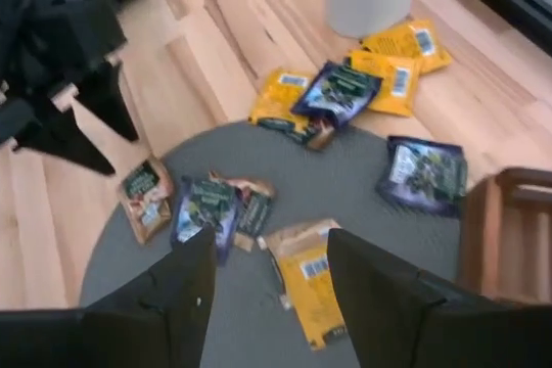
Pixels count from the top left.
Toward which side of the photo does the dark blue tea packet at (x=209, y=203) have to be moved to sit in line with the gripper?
right
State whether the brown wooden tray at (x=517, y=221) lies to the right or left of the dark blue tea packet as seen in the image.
right
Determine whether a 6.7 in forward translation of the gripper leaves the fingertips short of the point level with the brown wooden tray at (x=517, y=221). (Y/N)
N
